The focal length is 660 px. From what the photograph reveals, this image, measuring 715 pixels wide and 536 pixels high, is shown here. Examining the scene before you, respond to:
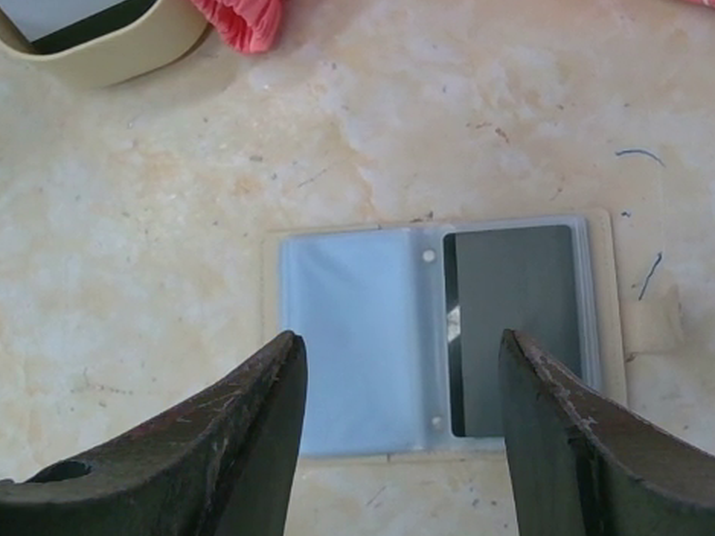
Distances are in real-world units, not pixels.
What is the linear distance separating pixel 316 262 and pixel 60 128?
0.530ft

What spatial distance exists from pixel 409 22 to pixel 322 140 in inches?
2.78

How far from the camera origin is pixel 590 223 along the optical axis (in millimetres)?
278

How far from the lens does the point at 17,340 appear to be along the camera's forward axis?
0.342 m

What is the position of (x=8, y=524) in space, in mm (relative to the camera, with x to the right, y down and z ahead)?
(-23, 17, 45)

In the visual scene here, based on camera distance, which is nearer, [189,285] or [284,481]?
[284,481]

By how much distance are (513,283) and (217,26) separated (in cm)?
17.9

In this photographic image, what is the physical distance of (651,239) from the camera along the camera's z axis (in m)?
0.271

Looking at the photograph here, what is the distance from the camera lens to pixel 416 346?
28.3 centimetres

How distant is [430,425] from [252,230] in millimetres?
123

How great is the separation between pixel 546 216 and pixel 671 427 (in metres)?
0.101

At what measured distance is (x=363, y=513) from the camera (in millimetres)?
288

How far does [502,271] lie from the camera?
0.891ft

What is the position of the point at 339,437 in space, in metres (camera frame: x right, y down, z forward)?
(-0.007, 0.072, 0.283)

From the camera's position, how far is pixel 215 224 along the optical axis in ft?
1.060

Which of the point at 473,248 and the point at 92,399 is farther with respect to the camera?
the point at 92,399

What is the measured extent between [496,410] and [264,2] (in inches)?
8.03

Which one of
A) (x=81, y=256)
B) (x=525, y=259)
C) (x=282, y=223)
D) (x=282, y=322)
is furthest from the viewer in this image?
(x=81, y=256)

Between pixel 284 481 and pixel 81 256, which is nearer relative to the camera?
pixel 284 481

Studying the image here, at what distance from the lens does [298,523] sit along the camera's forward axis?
29.4cm

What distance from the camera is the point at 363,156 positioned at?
0.309 metres

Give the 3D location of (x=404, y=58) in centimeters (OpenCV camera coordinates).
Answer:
(2.3, -9.9, 31.0)

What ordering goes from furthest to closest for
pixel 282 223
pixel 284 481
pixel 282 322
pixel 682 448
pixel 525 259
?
1. pixel 282 223
2. pixel 282 322
3. pixel 525 259
4. pixel 284 481
5. pixel 682 448
